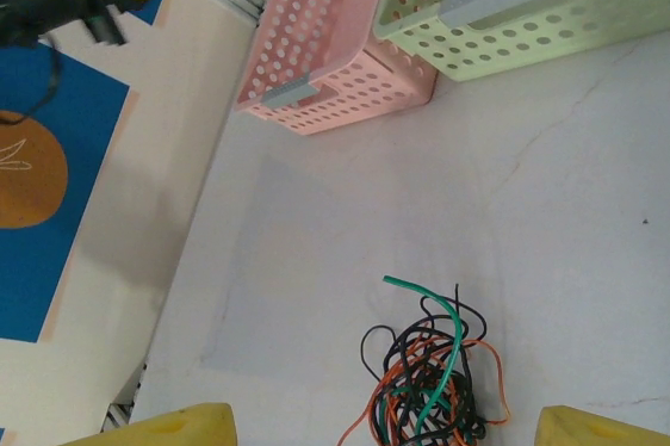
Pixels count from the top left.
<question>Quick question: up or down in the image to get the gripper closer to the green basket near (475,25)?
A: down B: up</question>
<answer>B</answer>
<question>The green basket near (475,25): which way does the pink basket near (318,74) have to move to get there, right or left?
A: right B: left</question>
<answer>A</answer>
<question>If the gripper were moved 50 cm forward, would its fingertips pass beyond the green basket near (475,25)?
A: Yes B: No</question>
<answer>A</answer>
